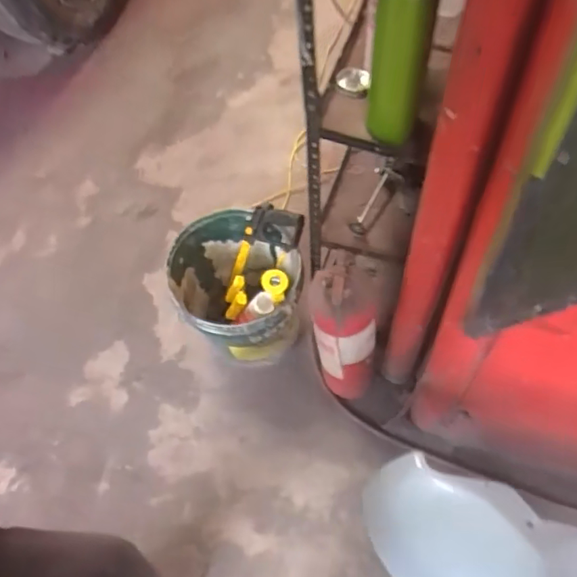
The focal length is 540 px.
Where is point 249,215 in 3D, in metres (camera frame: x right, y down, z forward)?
(-0.084, -0.152, 1.282)

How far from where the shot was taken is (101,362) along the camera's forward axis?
1508 mm

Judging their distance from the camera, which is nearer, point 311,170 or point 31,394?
point 311,170

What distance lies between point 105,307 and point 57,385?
0.255 metres

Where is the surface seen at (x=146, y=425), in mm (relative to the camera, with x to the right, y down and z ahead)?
(-363, 361, 1373)

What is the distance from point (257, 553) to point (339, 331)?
568 millimetres

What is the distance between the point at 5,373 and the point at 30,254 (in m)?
0.375

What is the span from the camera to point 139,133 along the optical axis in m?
1.886

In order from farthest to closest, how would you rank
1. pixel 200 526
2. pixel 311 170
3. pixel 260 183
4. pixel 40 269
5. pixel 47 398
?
pixel 260 183
pixel 40 269
pixel 47 398
pixel 200 526
pixel 311 170

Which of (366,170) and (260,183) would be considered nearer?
(366,170)

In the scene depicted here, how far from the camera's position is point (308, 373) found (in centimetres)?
139.5

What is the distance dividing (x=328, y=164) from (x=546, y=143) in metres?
1.181

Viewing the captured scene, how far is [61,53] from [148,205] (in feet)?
2.431

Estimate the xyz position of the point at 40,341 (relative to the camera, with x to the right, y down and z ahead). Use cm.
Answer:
(-69.2, 16.6, 156.0)

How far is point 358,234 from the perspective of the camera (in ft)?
3.798

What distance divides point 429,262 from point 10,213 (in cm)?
134.0

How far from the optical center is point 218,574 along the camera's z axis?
3.807 feet

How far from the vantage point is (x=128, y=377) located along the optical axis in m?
1.468

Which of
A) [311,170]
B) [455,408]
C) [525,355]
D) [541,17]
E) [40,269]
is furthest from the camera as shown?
[40,269]

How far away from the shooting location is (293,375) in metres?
1.399

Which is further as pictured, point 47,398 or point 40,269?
point 40,269

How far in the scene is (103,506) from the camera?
4.164 feet

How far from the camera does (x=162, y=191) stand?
1707 mm
